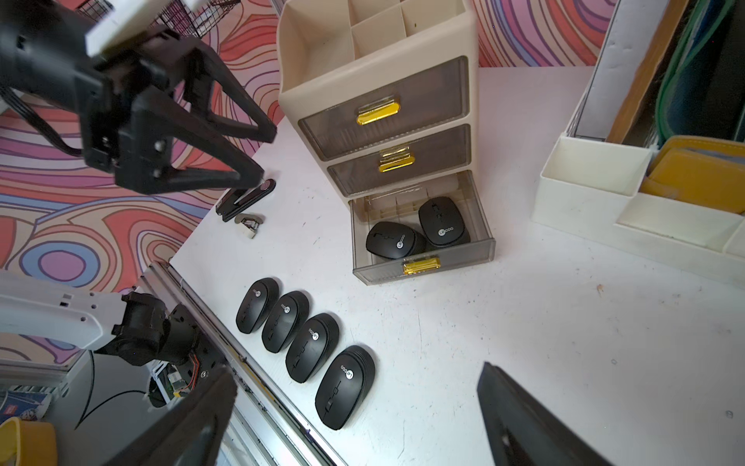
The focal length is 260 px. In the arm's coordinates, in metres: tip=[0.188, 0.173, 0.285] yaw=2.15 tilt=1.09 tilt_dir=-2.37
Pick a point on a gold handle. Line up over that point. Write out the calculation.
Gold handle: pixel (430, 264)
Going straight down, the gripper lands at: (441, 409)
Offset right in the image ≈ 0.016 m, after correcting for the viewing angle (in raw pixels, the point is left of the landing spot)
Offset up in the image ≈ 0.158 m
Image right, in the arm's axes = (cos(yaw), sin(yaw)) = (cos(2.15), sin(2.15)) = (-0.547, 0.837)
Image up, in the arm's axes = (-sin(yaw), cos(yaw)) = (-0.837, -0.547)
Move = offset right * image right + offset up * image up = 0.016 * (-0.547, 0.837) + 0.158 * (-0.837, -0.547) = (-0.141, -0.073) m
Goal = tip + move = (0.188, 0.173) + (-0.141, -0.073) = (0.047, 0.100) m
Distance to move = sqrt((-0.141)^2 + (-0.073)^2) = 0.159 m
Lined up to begin with (within 0.02 m)? 0.159 >= 0.02, so no
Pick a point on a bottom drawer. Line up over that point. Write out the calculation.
Bottom drawer: pixel (391, 206)
Going straight down, the gripper lands at: (441, 409)
Offset right in the image ≈ -0.039 m
Offset up in the image ≈ 0.292 m
Image right, in the arm's axes = (cos(yaw), sin(yaw)) = (cos(2.15), sin(2.15)) = (-0.547, 0.837)
Image up, in the arm's axes = (-sin(yaw), cos(yaw)) = (-0.837, -0.547)
Move = offset right * image right + offset up * image up = -0.039 * (-0.547, 0.837) + 0.292 * (-0.837, -0.547) = (-0.223, -0.192) m
Goal = tip + move = (0.188, 0.173) + (-0.223, -0.192) = (-0.035, -0.019) m
Distance to move = sqrt((-0.223)^2 + (-0.192)^2) = 0.294 m
Lined up to begin with (within 0.02 m)? 0.294 >= 0.02, so no
